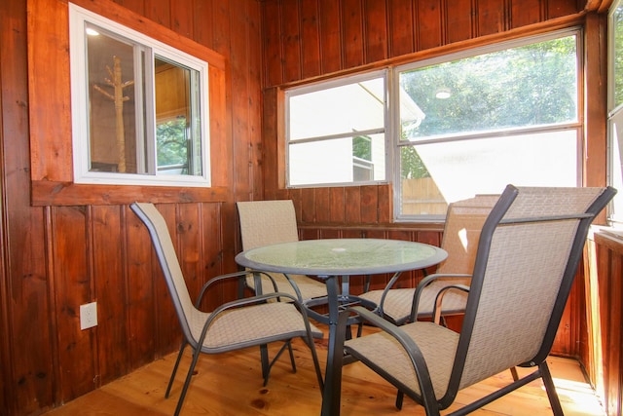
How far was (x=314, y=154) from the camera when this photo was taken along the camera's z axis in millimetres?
3143

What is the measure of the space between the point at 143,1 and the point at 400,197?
2185 mm

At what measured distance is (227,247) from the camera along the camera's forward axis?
2.79 m

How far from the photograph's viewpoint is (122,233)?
206 centimetres

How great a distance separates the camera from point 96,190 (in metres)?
1.92

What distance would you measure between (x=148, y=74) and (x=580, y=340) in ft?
10.3

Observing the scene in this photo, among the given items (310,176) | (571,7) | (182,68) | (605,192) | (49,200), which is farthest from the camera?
(310,176)

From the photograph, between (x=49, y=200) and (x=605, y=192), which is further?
(x=49, y=200)

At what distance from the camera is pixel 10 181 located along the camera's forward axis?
5.23 feet

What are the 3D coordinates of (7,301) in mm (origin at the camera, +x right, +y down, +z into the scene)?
(-1369, 420, 1576)

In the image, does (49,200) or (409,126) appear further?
(409,126)

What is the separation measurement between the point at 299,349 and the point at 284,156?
5.55 feet

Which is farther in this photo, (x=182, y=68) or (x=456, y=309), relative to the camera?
(x=182, y=68)

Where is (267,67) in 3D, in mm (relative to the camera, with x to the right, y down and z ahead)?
(-407, -1289, 3223)

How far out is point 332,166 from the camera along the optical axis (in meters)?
3.04

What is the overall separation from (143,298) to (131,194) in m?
0.65

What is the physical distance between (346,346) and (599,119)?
79.0 inches

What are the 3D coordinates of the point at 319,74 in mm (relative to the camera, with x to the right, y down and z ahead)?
(70, -1132, 2973)

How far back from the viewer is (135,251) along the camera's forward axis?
2127 mm

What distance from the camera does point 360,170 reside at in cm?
287

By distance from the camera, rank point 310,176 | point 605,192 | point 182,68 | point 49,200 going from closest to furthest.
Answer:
point 605,192 → point 49,200 → point 182,68 → point 310,176

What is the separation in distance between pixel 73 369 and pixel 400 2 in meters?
3.13

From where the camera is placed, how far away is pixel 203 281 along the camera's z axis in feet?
8.45
